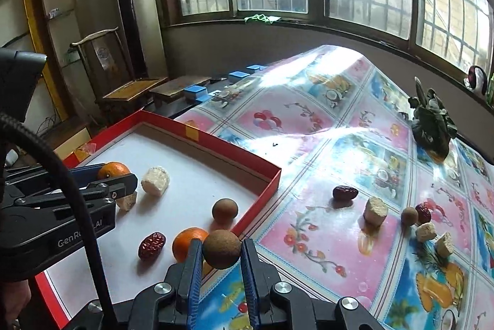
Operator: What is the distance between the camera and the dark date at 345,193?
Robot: about 8.6 inches
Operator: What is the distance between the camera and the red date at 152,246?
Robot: about 7.3 inches
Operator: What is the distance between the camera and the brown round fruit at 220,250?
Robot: about 4.6 inches
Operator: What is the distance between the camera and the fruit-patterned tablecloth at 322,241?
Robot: about 7.7 inches
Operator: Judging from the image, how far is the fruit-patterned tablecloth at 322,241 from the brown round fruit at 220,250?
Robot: about 5.1 inches
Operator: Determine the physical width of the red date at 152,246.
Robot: about 0.8 inches
